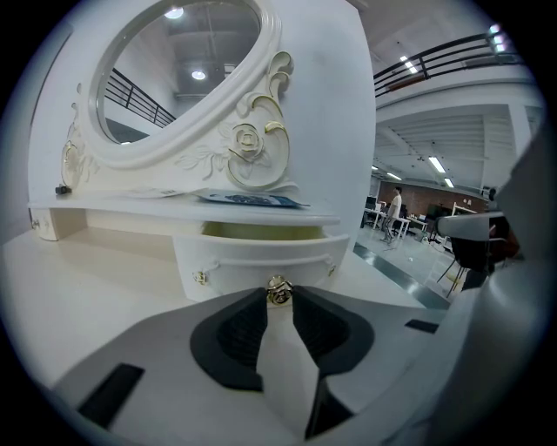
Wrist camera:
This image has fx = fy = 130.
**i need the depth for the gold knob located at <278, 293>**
4.2 inches

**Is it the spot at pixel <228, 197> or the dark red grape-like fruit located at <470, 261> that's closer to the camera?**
I can't find the dark red grape-like fruit in this picture.

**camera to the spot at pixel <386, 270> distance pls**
71.4 inches

